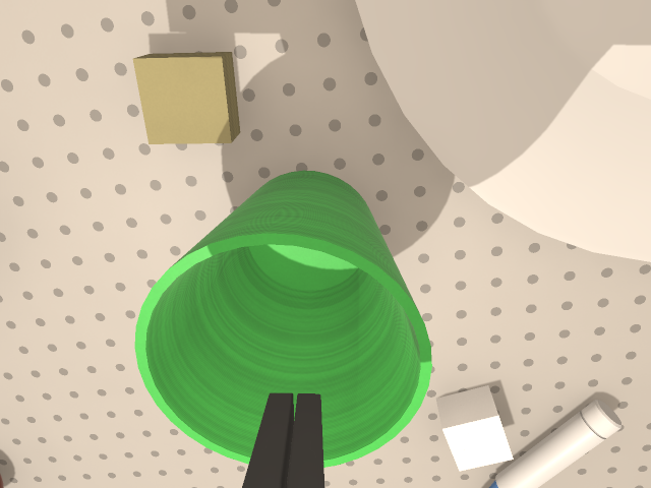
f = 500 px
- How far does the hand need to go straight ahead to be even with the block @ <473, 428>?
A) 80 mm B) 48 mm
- A
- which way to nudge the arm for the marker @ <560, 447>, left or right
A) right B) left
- A
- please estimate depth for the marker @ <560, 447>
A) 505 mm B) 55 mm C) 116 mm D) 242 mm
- D
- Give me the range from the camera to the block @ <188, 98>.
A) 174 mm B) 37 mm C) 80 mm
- A
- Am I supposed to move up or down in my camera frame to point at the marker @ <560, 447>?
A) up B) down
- B
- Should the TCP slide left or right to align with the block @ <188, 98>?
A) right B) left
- B
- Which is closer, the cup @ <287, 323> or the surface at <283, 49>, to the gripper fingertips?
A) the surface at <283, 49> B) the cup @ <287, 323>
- B
